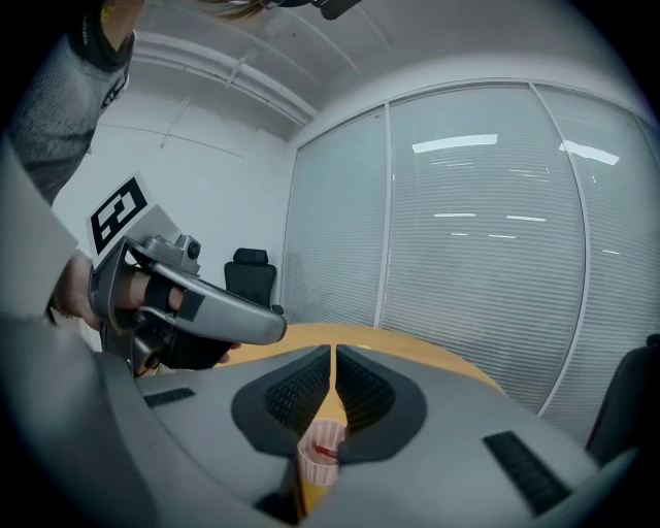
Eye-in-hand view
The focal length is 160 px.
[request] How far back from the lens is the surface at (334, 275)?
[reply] ~114.8 centimeters
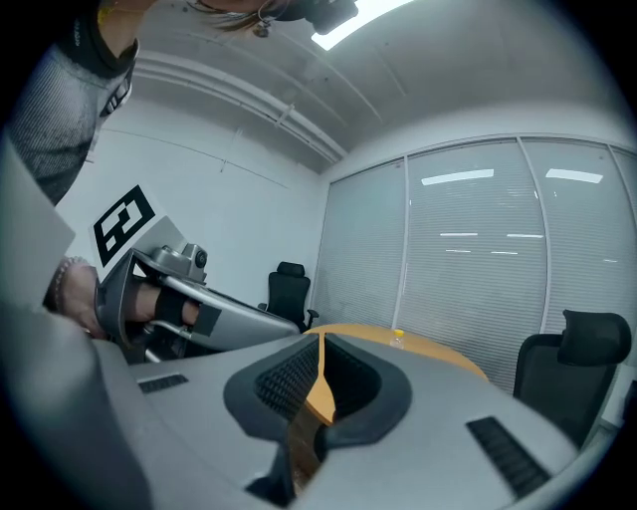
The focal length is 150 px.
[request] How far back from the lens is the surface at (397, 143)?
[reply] ~132.7 centimeters
